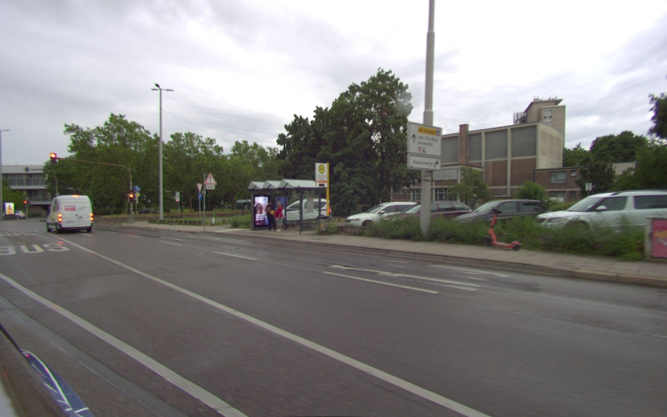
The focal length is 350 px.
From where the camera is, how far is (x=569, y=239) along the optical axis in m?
9.83

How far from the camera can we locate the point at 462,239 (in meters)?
12.1

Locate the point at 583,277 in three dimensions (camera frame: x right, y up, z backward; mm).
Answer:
(5429, -1449, -7385)

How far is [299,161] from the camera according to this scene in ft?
176

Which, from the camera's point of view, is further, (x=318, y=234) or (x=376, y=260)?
(x=318, y=234)

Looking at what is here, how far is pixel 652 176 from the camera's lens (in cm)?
2391

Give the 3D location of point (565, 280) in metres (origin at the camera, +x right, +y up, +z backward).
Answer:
(5.09, -1.53, -7.45)

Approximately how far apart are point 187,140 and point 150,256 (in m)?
55.5

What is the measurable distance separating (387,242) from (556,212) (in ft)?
19.0

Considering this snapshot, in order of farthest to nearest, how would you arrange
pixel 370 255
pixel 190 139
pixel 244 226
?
1. pixel 190 139
2. pixel 244 226
3. pixel 370 255

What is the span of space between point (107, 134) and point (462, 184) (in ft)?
164

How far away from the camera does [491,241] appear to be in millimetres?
10880

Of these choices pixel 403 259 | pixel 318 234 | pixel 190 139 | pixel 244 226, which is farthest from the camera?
pixel 190 139

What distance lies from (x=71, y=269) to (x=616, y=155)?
87216mm

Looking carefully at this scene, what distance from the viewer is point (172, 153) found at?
60.1 metres

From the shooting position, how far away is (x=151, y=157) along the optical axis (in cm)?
5330

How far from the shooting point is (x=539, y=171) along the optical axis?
6012cm

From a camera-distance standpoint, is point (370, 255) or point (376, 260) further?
point (370, 255)

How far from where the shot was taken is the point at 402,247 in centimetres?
1162

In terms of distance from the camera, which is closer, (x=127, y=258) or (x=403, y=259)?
(x=403, y=259)

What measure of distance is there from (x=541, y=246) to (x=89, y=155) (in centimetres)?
5817

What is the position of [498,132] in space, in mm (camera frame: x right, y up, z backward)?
(33905, 14492, -69007)

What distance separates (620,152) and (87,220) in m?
84.7
